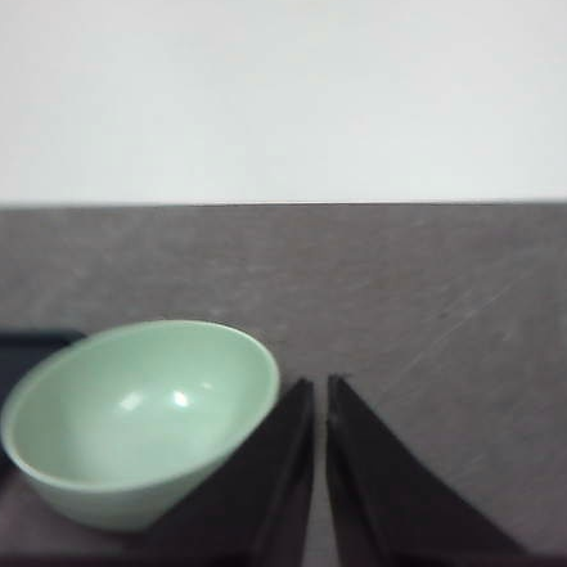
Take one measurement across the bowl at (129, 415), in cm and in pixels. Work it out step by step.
Real size ≈ 14.0 cm
Edges: (37, 491), (233, 329)
Size in pixels = √((233 − 37)² + (491 − 329)²) = 254 px
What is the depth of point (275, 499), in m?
0.078
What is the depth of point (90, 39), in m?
0.680
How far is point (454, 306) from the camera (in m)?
0.486
